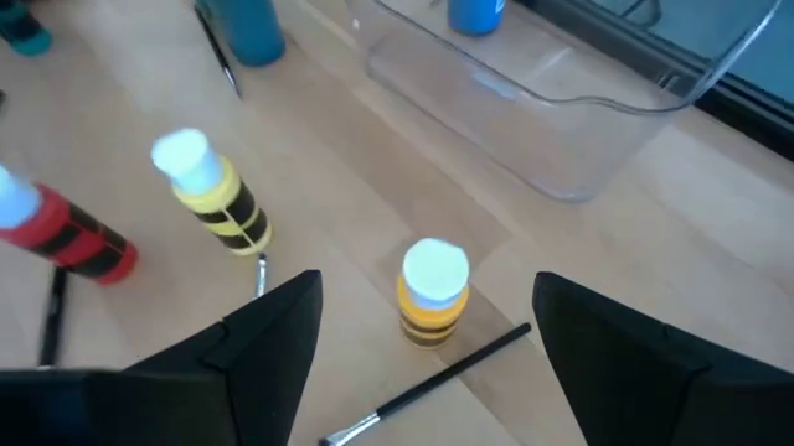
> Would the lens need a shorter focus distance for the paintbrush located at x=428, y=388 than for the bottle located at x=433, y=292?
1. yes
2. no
2
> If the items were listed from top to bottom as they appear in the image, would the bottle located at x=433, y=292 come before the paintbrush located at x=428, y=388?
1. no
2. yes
2
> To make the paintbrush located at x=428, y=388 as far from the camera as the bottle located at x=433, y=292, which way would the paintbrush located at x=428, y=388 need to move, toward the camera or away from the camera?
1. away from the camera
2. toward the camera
2
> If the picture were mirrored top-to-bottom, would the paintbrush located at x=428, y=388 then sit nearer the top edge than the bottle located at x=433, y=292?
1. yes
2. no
1
